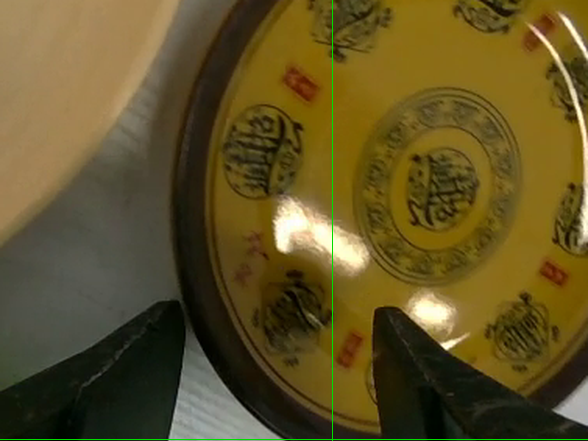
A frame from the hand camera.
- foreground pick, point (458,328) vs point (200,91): Point (200,91)
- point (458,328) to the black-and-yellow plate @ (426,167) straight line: 0.048 metres
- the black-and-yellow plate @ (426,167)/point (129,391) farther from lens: The black-and-yellow plate @ (426,167)
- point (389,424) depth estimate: 0.116 metres
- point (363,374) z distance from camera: 0.166 metres
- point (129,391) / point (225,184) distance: 0.058 metres
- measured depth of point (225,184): 0.145 metres
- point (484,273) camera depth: 0.176 metres
